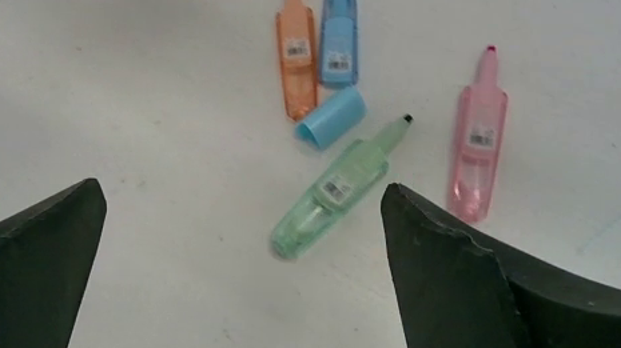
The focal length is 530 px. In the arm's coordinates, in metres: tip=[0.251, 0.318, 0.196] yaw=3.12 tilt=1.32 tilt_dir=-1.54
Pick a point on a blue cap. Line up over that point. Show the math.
Blue cap: at (341, 111)
Where the gripper would land: (310, 288)
Error right in the picture ≈ 0.025 m
Error up in the picture ≈ 0.104 m
Picture right, in the arm's axes = (cos(yaw), sin(yaw)) = (cos(3.12), sin(3.12)) = (-1.000, 0.022)
Picture up, in the arm's axes = (-sin(yaw), cos(yaw)) = (-0.022, -1.000)
Move = error right * picture right + error up * picture up = 0.025 * (-1.000, 0.022) + 0.104 * (-0.022, -1.000) = (-0.027, -0.103) m
New position = tip + move = (0.251, 0.318) + (-0.027, -0.103) = (0.224, 0.215) m
Distance to move = sqrt((-0.027)^2 + (-0.103)^2) = 0.106 m
Lined up to begin with (within 0.02 m)? 0.106 >= 0.02, so no
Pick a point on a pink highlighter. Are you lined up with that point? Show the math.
Pink highlighter: at (481, 118)
Where the gripper would land: (310, 288)
Error right in the picture ≈ 0.107 m
Error up in the picture ≈ 0.094 m
Picture right, in the arm's axes = (cos(yaw), sin(yaw)) = (cos(3.12), sin(3.12)) = (-1.000, 0.022)
Picture up, in the arm's axes = (-sin(yaw), cos(yaw)) = (-0.022, -1.000)
Move = error right * picture right + error up * picture up = 0.107 * (-1.000, 0.022) + 0.094 * (-0.022, -1.000) = (-0.109, -0.092) m
New position = tip + move = (0.251, 0.318) + (-0.109, -0.092) = (0.142, 0.226) m
Distance to move = sqrt((-0.109)^2 + (-0.092)^2) = 0.143 m
Lined up (within 0.02 m)? 0.143 >= 0.02, so no
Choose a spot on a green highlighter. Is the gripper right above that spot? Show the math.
Green highlighter: at (359, 167)
Where the gripper would land: (310, 288)
Error right in the picture ≈ 0.034 m
Error up in the picture ≈ 0.068 m
Picture right, in the arm's axes = (cos(yaw), sin(yaw)) = (cos(3.12), sin(3.12)) = (-1.000, 0.022)
Picture up, in the arm's axes = (-sin(yaw), cos(yaw)) = (-0.022, -1.000)
Move = error right * picture right + error up * picture up = 0.034 * (-1.000, 0.022) + 0.068 * (-0.022, -1.000) = (-0.035, -0.067) m
New position = tip + move = (0.251, 0.318) + (-0.035, -0.067) = (0.216, 0.251) m
Distance to move = sqrt((-0.035)^2 + (-0.067)^2) = 0.076 m
Lined up (within 0.02 m)? 0.076 >= 0.02, so no
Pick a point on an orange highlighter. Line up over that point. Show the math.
Orange highlighter: at (294, 23)
Where the gripper would land: (310, 288)
Error right in the picture ≈ -0.004 m
Error up in the picture ≈ 0.174 m
Picture right, in the arm's axes = (cos(yaw), sin(yaw)) = (cos(3.12), sin(3.12)) = (-1.000, 0.022)
Picture up, in the arm's axes = (-sin(yaw), cos(yaw)) = (-0.022, -1.000)
Move = error right * picture right + error up * picture up = -0.004 * (-1.000, 0.022) + 0.174 * (-0.022, -1.000) = (0.000, -0.174) m
New position = tip + move = (0.251, 0.318) + (0.000, -0.174) = (0.251, 0.144) m
Distance to move = sqrt(0.000^2 + (-0.174)^2) = 0.174 m
Lined up to begin with (within 0.02 m)? 0.174 >= 0.02, so no
